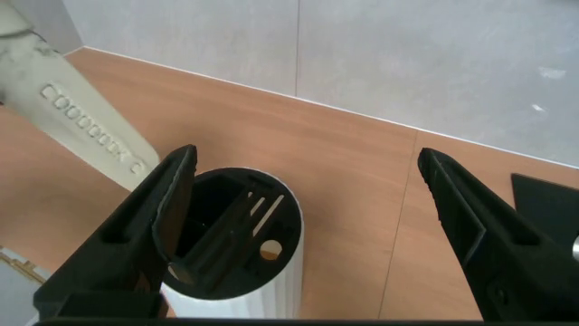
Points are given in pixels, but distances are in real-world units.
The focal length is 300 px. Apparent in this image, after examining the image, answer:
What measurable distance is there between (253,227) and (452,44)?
1.677 feet

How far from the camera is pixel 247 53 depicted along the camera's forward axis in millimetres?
738

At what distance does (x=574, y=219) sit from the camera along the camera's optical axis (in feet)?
1.642

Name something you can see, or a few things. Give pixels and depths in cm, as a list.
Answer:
- holder [244,272]: 24.6 cm

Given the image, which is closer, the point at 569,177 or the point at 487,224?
the point at 487,224

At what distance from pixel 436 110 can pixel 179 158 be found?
0.646 metres

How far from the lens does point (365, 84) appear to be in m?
0.661

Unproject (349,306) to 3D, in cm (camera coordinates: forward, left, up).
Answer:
(39.7, -8.4, -19.3)

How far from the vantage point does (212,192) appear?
301mm

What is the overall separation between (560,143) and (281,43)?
0.611m

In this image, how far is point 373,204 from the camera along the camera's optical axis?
0.524 meters

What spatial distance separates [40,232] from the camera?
48.1cm

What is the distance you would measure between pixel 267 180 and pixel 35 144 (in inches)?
25.33

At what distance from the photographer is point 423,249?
460 mm

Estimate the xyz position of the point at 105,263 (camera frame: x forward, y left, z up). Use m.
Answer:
(0.068, 0.042, -0.023)

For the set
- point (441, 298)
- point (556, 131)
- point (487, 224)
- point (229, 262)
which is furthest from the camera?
point (556, 131)

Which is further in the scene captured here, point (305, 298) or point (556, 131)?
point (556, 131)

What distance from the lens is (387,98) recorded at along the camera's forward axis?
66.0 centimetres
